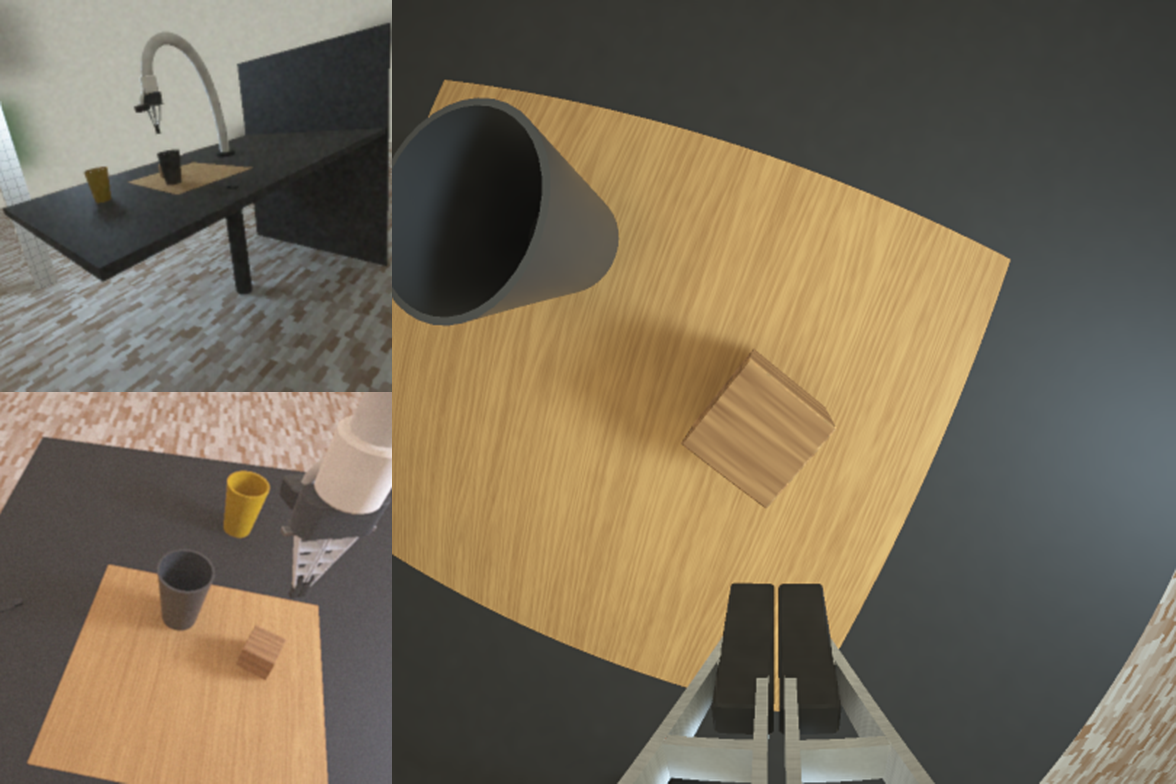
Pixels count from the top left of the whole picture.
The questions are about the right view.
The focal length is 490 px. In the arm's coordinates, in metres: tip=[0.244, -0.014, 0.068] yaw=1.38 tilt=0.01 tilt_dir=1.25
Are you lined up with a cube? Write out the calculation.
Cube: at (759, 430)
Spot straight below the gripper: (773, 445)
Gap right in the image ≈ -0.005 m
Gap up in the image ≈ 0.007 m
Image right, in the arm's axes = (cos(yaw), sin(yaw)) = (cos(1.38), sin(1.38)) = (0.190, 0.982)
Image up, in the arm's axes = (-sin(yaw), cos(yaw)) = (-0.982, 0.190)
Move = gap right × image right + gap up × image up = -0.005 × (0.190, 0.982) + 0.007 × (-0.982, 0.190) = (-0.008, -0.004) m
Goal = tip + move = (0.244, -0.014) + (-0.008, -0.004) = (0.236, -0.018) m
Distance to move = √((-0.008)² + (-0.004)²) = 0.009 m
Lined up (within 0.02 m)? 0.009 < 0.02, so yes
